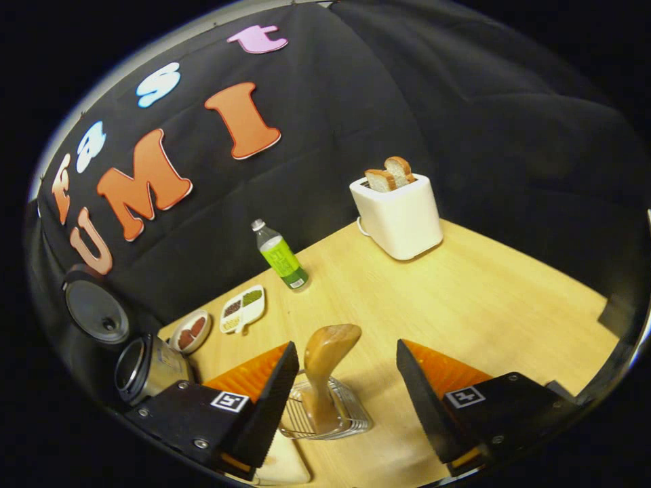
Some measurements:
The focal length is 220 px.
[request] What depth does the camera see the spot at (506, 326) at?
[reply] Approximately 18.6 cm
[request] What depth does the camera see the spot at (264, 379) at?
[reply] Approximately 8.9 cm
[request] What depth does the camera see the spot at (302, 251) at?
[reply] Approximately 72.4 cm
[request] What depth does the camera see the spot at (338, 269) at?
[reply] Approximately 51.9 cm
